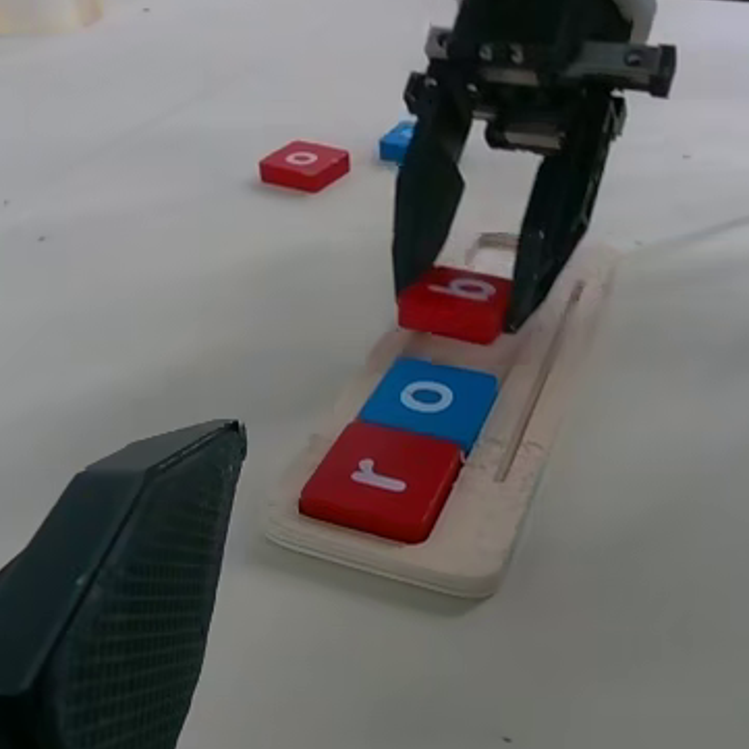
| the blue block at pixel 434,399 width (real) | 1.2 in |
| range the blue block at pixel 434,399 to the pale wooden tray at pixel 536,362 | 1.4 in |
